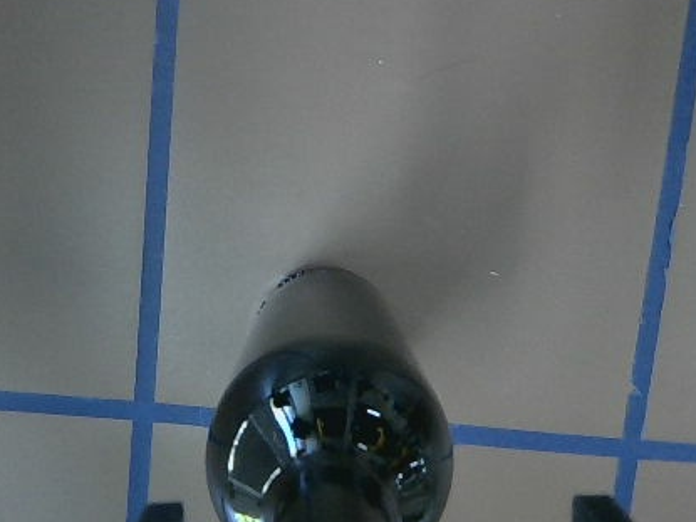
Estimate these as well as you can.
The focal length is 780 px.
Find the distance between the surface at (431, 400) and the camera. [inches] roughly 9.0 in
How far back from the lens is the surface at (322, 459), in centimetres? roughly 20.4 cm
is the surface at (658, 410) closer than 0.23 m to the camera no
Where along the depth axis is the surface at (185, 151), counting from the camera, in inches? roughly 14.1 in
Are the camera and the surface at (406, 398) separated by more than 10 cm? yes
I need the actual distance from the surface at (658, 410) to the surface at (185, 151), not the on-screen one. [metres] roughly 0.262 m
